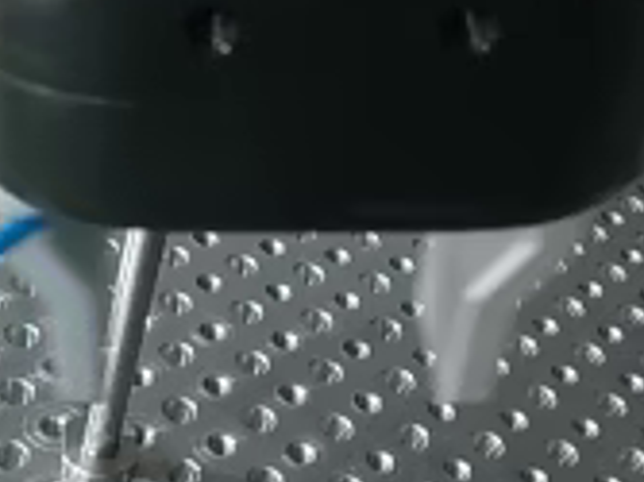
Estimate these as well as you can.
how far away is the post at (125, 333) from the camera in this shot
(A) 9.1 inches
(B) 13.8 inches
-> A
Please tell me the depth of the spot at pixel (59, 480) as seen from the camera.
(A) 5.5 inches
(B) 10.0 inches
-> B
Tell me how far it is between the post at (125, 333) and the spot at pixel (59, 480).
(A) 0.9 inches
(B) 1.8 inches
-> B
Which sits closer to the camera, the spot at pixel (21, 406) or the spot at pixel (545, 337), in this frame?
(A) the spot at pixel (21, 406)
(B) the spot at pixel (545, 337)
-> A
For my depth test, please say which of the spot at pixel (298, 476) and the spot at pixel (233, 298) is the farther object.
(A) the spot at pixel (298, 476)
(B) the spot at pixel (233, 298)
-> B
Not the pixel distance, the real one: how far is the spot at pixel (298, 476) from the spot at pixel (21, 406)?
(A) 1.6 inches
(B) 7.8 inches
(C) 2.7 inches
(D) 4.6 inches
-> C
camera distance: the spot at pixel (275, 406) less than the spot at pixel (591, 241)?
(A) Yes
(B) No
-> A
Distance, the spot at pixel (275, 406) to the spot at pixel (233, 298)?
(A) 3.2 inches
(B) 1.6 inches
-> B
